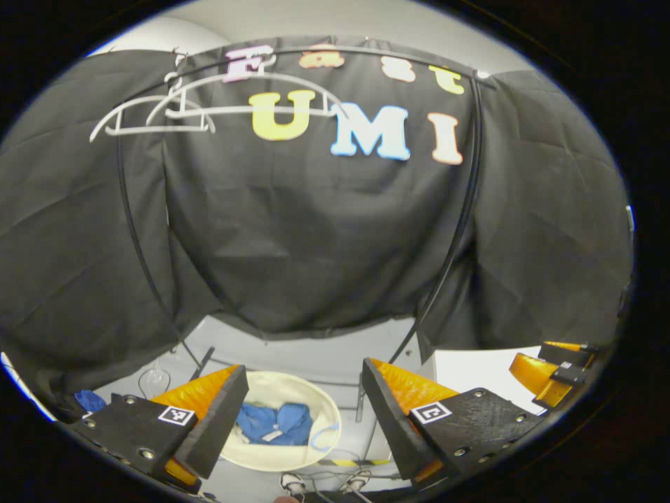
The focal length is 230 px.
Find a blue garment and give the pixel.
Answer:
(278, 423)

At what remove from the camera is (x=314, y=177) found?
97.5 cm

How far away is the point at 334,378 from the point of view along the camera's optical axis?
976mm

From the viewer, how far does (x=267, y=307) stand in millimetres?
1228

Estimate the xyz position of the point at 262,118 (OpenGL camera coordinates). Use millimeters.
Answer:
(-327, 755, -879)

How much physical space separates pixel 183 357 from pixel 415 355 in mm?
1357

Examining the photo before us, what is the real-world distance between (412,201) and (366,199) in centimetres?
21.2

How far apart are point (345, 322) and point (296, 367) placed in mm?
430

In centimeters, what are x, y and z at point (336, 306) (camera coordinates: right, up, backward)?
(1.6, -35.4, -123.9)

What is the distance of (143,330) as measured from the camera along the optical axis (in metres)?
0.842

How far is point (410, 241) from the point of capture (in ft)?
3.431

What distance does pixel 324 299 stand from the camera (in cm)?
121.0

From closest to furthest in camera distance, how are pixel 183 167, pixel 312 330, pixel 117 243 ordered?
pixel 117 243, pixel 183 167, pixel 312 330

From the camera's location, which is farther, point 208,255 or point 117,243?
point 208,255

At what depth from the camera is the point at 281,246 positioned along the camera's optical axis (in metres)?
1.090

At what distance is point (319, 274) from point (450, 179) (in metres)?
0.841

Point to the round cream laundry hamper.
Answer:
(289, 384)

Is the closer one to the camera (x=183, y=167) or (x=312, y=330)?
(x=183, y=167)

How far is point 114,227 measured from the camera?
67.5 cm
